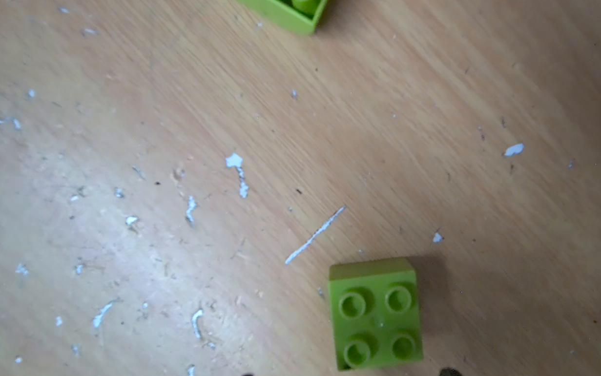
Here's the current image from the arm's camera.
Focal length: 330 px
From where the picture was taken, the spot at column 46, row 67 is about 14 cm away.
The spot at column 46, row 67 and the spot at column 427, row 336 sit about 18 cm from each other.
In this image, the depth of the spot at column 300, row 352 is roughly 14 cm.
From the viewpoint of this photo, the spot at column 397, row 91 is 13 cm away.
